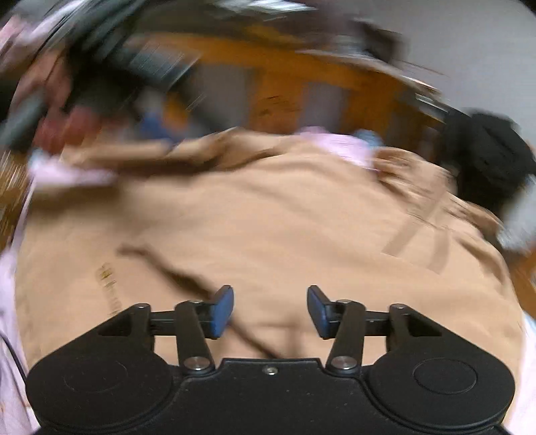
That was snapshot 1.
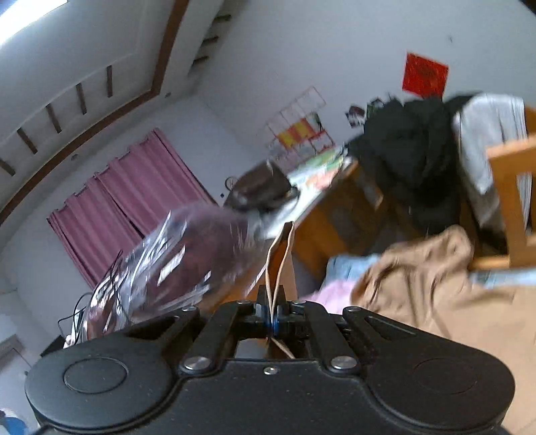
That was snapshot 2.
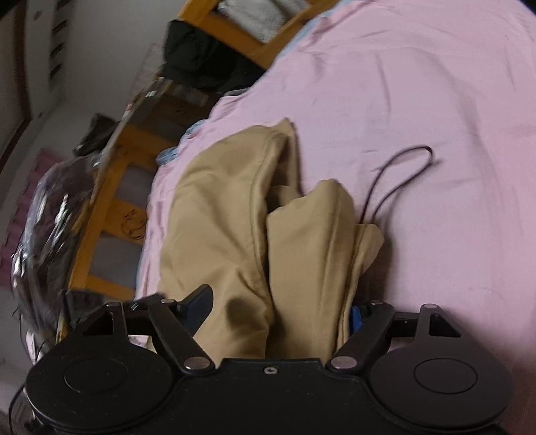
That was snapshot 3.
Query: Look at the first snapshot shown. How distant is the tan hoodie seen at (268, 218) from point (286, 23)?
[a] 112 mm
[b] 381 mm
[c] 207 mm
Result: [b]
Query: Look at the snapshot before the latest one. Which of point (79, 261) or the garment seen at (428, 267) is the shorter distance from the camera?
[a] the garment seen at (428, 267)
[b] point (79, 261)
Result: [a]
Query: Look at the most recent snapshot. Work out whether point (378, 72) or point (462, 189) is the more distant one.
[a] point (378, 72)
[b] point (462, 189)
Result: [a]
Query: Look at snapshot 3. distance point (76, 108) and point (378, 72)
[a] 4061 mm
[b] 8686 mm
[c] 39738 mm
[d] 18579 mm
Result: [a]
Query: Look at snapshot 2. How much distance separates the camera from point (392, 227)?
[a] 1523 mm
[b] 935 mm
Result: [b]
